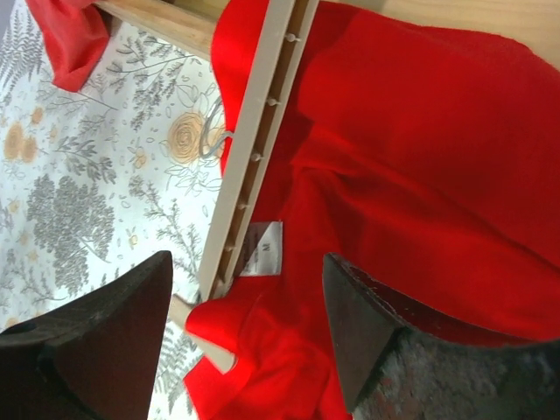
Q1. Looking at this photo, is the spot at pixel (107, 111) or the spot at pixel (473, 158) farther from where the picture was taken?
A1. The spot at pixel (107, 111) lies farther out.

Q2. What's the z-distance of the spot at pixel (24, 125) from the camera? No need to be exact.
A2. Roughly 41 centimetres from the viewpoint.

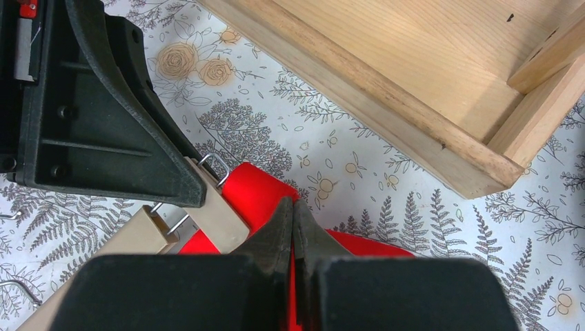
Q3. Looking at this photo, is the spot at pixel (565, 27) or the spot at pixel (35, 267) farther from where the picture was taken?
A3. The spot at pixel (35, 267) lies farther out.

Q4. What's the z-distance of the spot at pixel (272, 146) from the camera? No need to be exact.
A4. Roughly 25 centimetres from the viewpoint.

